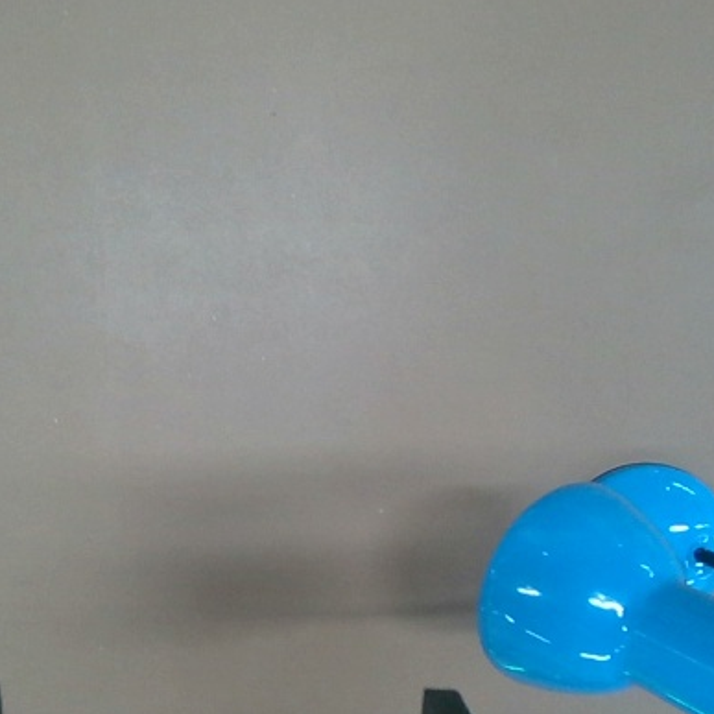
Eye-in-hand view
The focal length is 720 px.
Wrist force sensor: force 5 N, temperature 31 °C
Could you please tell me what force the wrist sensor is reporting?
The wrist sensor is reporting a force of 5 N.
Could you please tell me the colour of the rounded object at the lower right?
Bright blue.
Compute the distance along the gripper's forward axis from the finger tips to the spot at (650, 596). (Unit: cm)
16 cm.
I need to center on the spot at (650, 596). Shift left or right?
Right.
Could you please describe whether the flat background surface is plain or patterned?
The surface is plain, with no printed pattern.
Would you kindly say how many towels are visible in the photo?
There are no towels visible in the photo.
